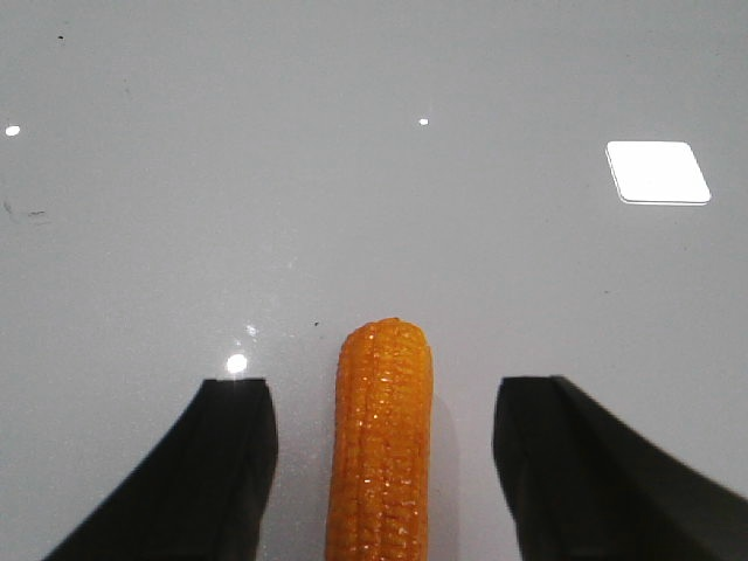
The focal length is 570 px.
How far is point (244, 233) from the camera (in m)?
0.358
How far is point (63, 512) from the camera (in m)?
0.254
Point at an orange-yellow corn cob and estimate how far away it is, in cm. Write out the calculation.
Pixel: (378, 517)
Edges: (335, 438), (429, 441)
Span in the image = √((429 − 335)² + (441 − 438)²) = 94 px
Real span ≈ 3.8 cm
Distance from the camera = focal length × real span / span in the image = 570 × 3.8 / 94 = 23.0 cm
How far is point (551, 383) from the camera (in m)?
0.106
